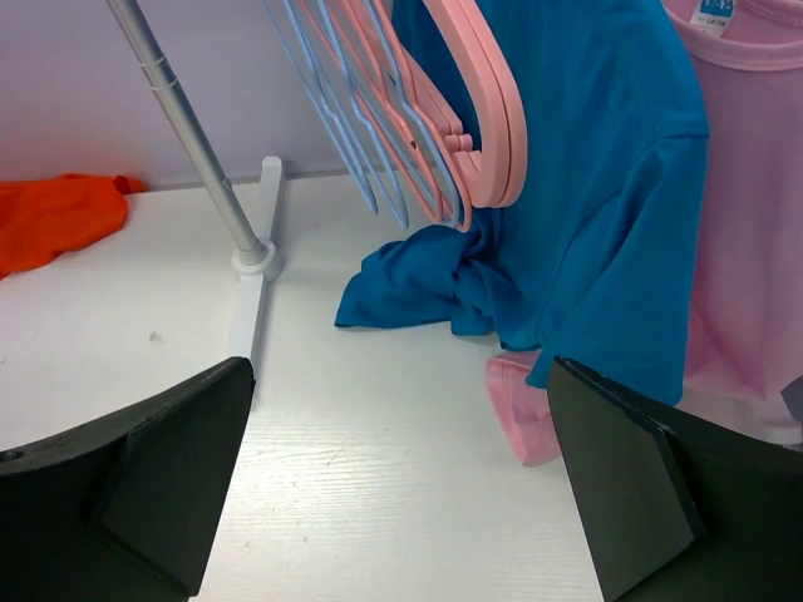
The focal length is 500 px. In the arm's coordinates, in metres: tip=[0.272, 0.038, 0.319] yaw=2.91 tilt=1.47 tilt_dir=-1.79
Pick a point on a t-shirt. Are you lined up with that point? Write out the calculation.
T-shirt: pixel (745, 344)
Going straight down, the gripper lands at: (452, 546)
Gap right in the picture: about 0.232 m
Gap up in the picture: about 0.116 m
Picture right, in the arm's axes = (cos(yaw), sin(yaw)) = (cos(2.91), sin(2.91)) = (-0.973, 0.230)
Picture up, in the arm's axes = (-sin(yaw), cos(yaw)) = (-0.230, -0.973)
Move = gap right * picture right + gap up * picture up = 0.232 * (-0.973, 0.230) + 0.116 * (-0.230, -0.973) = (-0.252, -0.060) m
Goal = tip + move = (0.272, 0.038) + (-0.252, -0.060) = (0.020, -0.022) m
Distance to move = sqrt((-0.252)^2 + (-0.060)^2) = 0.259 m
Lined up (within 0.02 m)? 0.259 >= 0.02, so no
